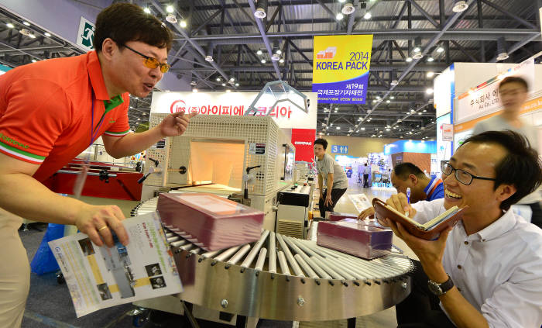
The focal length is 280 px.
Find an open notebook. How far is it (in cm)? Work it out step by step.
Location: (416, 226)
Endpoints: (376, 214), (454, 224)
Size in pixels = sqrt((454 - 376)**2 + (224 - 214)**2) = 79 px
True size ~ 19.4 cm
Depth = focal length * true size / size in pixels = 280 * 19.4 / 79 = 68.8 cm
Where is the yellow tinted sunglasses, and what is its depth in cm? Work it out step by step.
Location: (152, 61)
Endpoints: (124, 46), (169, 70)
Size in pixels = sqrt((169 - 124)**2 + (70 - 46)**2) = 51 px
True size ~ 15.2 cm
Depth = focal length * true size / size in pixels = 280 * 15.2 / 51 = 83.5 cm
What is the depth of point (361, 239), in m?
0.796
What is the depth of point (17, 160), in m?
0.601
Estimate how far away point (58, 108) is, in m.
0.666
